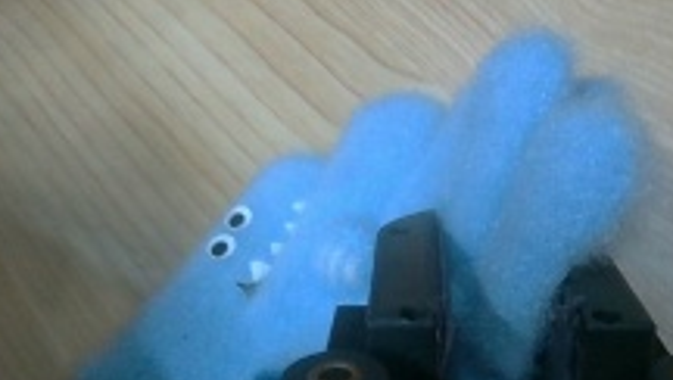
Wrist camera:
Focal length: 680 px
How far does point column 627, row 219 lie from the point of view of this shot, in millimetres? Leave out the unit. 123
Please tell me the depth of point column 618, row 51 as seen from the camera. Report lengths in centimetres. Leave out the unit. 14.2
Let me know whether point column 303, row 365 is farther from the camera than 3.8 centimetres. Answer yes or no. Yes.
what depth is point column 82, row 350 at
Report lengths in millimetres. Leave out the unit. 151
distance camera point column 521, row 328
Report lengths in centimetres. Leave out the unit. 8.4
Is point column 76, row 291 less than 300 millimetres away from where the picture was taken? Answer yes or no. Yes.
